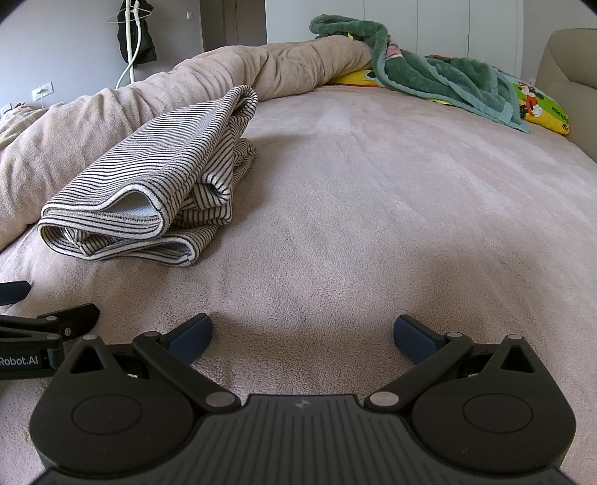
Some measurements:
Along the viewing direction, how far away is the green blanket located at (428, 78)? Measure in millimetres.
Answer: 661 millimetres.
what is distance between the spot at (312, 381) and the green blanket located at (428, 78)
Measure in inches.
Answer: 34.7 inches.
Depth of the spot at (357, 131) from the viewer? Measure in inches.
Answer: 15.0 inches.
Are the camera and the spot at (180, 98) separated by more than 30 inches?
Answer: No.
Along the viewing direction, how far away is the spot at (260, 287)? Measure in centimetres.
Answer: 16.7 centimetres.
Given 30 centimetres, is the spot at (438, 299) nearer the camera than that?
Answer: Yes.
